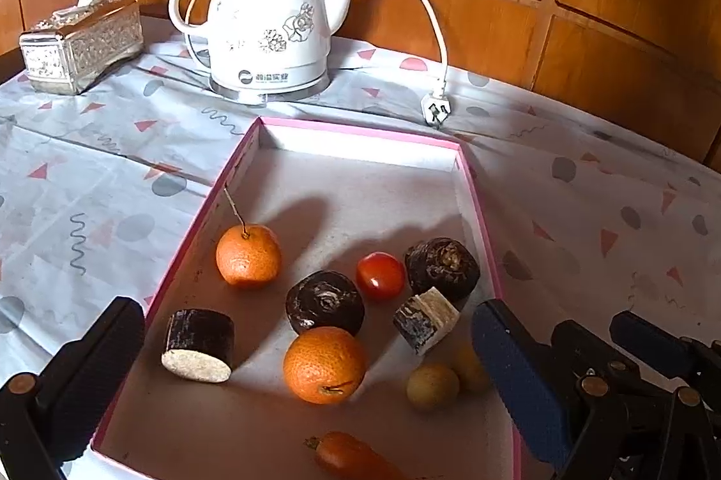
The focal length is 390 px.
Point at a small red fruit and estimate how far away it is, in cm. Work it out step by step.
Location: (379, 273)
Endpoints: (355, 274), (405, 278)
Size in pixels = sqrt((405 - 355)^2 + (278 - 274)^2) = 50 px
True size: about 3.0 cm
Depth = focal length * true size / size in pixels = 390 * 3.0 / 50 = 23.4 cm
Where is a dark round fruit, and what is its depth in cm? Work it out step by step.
Location: (326, 299)
Endpoints: (286, 301), (363, 303)
Size in pixels = sqrt((363 - 286)^2 + (303 - 301)^2) = 77 px
True size: about 4.2 cm
Depth = focal length * true size / size in pixels = 390 * 4.2 / 77 = 21.3 cm
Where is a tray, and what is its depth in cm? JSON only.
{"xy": [340, 192], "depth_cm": 31.4}
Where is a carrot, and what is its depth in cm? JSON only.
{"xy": [340, 452], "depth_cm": 14.2}
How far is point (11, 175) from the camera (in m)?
0.316
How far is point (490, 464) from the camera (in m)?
0.145
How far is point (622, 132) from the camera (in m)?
0.439
